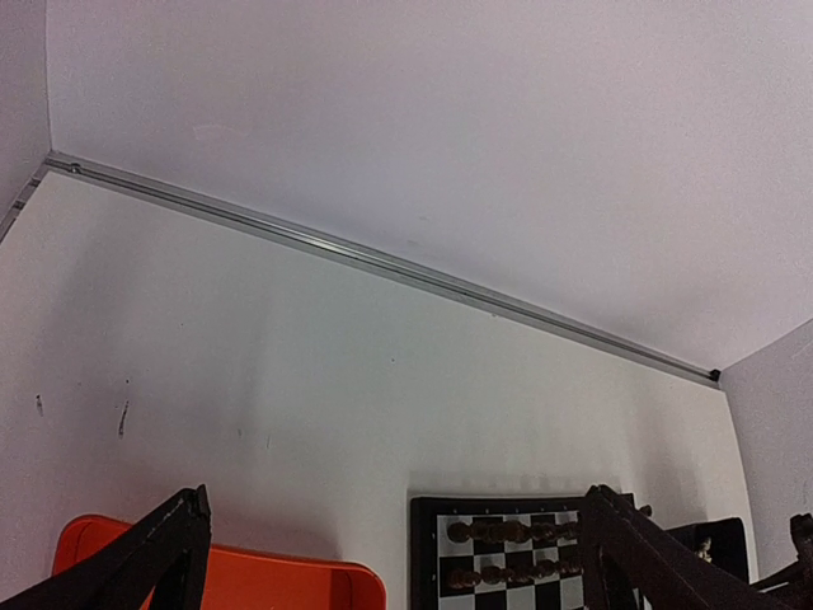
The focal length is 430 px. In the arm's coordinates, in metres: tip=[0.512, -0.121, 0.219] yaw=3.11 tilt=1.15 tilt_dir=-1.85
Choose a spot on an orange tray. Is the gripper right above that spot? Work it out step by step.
Orange tray: at (244, 578)
Spot straight below the gripper: (240, 545)
Gap right in the picture ~ 0.004 m
Gap up in the picture ~ -0.022 m
Picture right, in the arm's axes = (cos(yaw), sin(yaw)) = (cos(3.11), sin(3.11)) = (-1.000, 0.032)
Picture up, in the arm's axes = (-sin(yaw), cos(yaw)) = (-0.032, -1.000)
Move = gap right * picture right + gap up * picture up = 0.004 * (-1.000, 0.032) + (-0.022) * (-0.032, -1.000) = (-0.003, 0.022) m
New position = tip + move = (0.512, -0.121) + (-0.003, 0.022) = (0.509, -0.099) m
Distance to move = sqrt((-0.003)**2 + 0.022**2) = 0.022 m
Lined up (within 0.02 m)? 0.022 >= 0.02, so no
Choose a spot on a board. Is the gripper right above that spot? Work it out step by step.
Board: at (438, 555)
Spot straight below the gripper: (240, 545)
Gap right in the picture ~ 0.141 m
Gap up in the picture ~ 0.002 m
Picture right, in the arm's axes = (cos(yaw), sin(yaw)) = (cos(3.11), sin(3.11)) = (-1.000, 0.032)
Picture up, in the arm's axes = (-sin(yaw), cos(yaw)) = (-0.032, -1.000)
Move = gap right * picture right + gap up * picture up = 0.141 * (-1.000, 0.032) + 0.002 * (-0.032, -1.000) = (-0.141, 0.003) m
New position = tip + move = (0.512, -0.121) + (-0.141, 0.003) = (0.371, -0.118) m
Distance to move = sqrt((-0.141)**2 + 0.003**2) = 0.141 m
Lined up (within 0.02 m)? 0.141 >= 0.02, so no
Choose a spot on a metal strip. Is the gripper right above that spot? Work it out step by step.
Metal strip: at (255, 223)
Spot straight below the gripper: (240, 545)
Gap right in the picture ~ -0.037 m (measured in the arm's xy plane; from this camera angle, the point appears right of the landing spot)
Gap up in the picture ~ 0.278 m
Picture right, in the arm's axes = (cos(yaw), sin(yaw)) = (cos(3.11), sin(3.11)) = (-1.000, 0.032)
Picture up, in the arm's axes = (-sin(yaw), cos(yaw)) = (-0.032, -1.000)
Move = gap right * picture right + gap up * picture up = -0.037 * (-1.000, 0.032) + 0.278 * (-0.032, -1.000) = (0.028, -0.279) m
New position = tip + move = (0.512, -0.121) + (0.028, -0.279) = (0.540, -0.400) m
Distance to move = sqrt(0.028**2 + (-0.279)**2) = 0.280 m
Lined up (within 0.02 m)? 0.280 >= 0.02, so no
